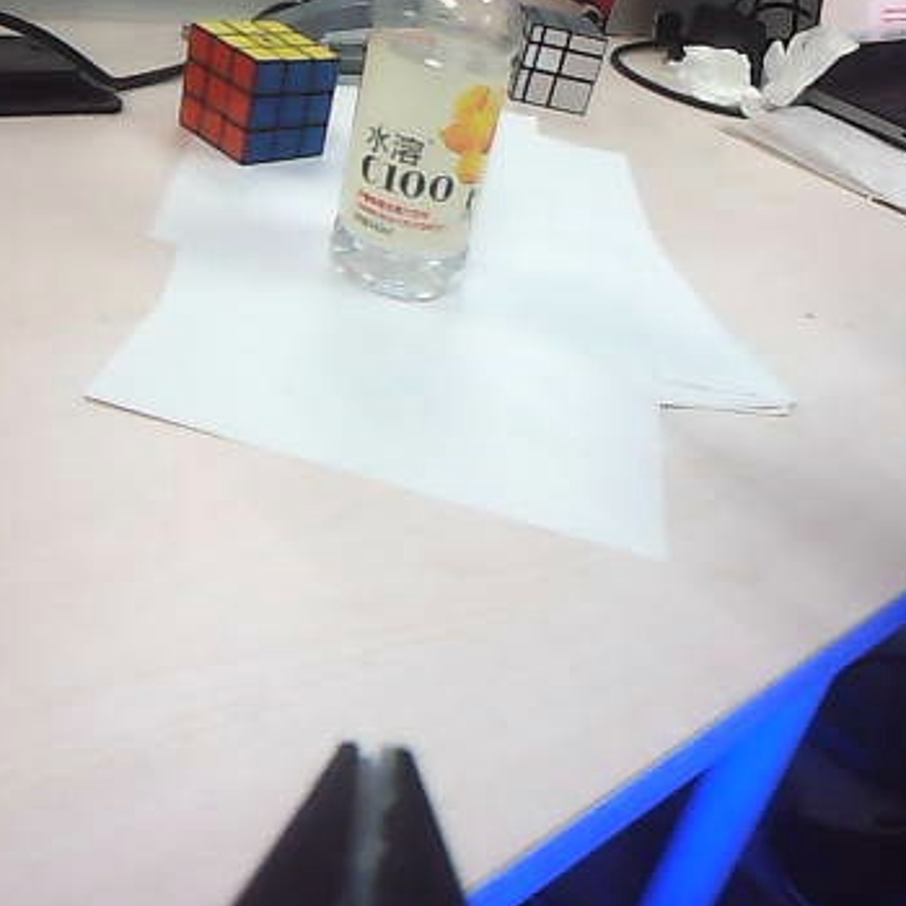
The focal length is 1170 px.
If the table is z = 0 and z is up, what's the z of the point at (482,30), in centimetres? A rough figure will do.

13 centimetres

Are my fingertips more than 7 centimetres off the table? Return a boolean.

true

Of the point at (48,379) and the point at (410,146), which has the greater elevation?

the point at (410,146)

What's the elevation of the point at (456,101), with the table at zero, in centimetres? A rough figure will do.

10 centimetres

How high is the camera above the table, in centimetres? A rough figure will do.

24 centimetres

